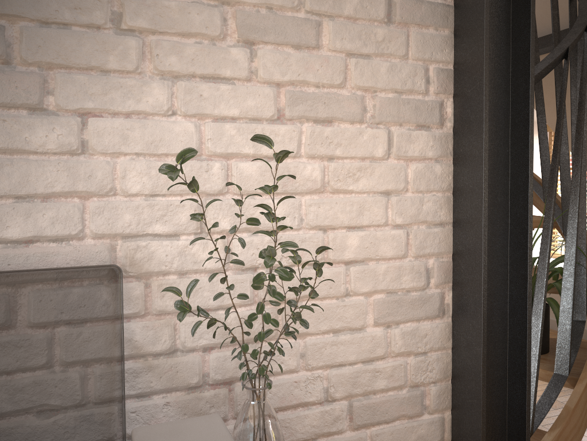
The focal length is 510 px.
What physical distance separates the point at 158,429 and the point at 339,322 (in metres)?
0.43

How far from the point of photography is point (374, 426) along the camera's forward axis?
1.09 metres

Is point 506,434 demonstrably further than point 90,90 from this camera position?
Yes

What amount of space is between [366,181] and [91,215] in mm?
539

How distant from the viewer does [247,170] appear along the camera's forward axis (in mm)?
966

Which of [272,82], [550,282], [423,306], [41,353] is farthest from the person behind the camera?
[550,282]

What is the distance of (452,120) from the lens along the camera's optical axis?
1.14m

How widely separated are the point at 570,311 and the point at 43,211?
1.57 m

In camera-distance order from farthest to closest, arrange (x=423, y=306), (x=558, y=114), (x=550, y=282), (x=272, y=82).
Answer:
(x=550, y=282) → (x=558, y=114) → (x=423, y=306) → (x=272, y=82)

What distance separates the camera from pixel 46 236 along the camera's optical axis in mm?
841

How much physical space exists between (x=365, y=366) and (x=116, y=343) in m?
0.51

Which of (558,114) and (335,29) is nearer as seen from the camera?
(335,29)

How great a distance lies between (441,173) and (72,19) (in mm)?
792

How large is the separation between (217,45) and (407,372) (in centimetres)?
79

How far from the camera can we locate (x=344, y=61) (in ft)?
3.40

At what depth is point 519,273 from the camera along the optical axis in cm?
113

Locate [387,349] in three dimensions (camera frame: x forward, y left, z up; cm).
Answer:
(109, -20, -32)

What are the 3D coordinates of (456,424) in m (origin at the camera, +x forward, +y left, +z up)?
(1.15, -0.37, -0.51)

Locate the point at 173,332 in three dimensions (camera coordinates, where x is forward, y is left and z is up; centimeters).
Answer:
(92, 22, -24)

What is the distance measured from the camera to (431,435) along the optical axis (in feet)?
3.75

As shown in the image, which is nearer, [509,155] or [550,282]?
[509,155]

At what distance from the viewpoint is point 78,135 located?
85cm

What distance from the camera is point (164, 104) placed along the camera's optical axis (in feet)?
2.97
